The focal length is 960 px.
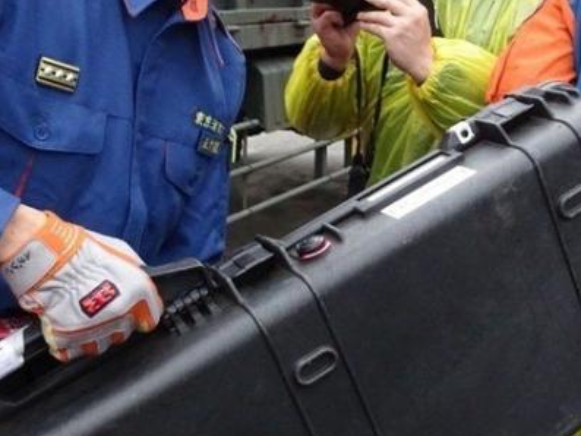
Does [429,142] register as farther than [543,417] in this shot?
Yes

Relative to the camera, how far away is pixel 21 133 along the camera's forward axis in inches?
52.1

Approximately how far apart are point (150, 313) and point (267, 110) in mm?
3757

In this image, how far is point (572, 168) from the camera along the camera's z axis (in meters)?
1.45

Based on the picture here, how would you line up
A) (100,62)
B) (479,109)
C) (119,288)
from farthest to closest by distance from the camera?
(479,109)
(100,62)
(119,288)

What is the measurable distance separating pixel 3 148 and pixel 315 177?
15.0ft

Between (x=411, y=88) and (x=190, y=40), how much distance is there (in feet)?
2.40

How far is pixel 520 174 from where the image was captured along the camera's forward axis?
1.41 m

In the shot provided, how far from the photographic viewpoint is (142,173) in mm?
1435

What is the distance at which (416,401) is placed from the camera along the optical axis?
53.7 inches

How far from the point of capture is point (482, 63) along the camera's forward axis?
6.83 ft

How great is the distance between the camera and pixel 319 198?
7.05 m

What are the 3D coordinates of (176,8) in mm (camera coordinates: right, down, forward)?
(-174, -321, 1454)

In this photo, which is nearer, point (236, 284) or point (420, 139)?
point (236, 284)

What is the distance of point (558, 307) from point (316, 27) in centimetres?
96

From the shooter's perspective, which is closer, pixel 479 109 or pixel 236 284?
pixel 236 284

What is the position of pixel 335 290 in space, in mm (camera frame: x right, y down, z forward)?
(62, 98, 1300)

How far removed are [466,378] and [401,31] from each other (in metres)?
0.87

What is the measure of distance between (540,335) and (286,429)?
0.43 m

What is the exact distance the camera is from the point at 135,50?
1419 millimetres

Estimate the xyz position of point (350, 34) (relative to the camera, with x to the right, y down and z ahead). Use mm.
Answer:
(136, -414, 2138)

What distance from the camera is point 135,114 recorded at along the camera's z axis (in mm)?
1415

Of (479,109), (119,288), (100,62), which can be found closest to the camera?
(119,288)
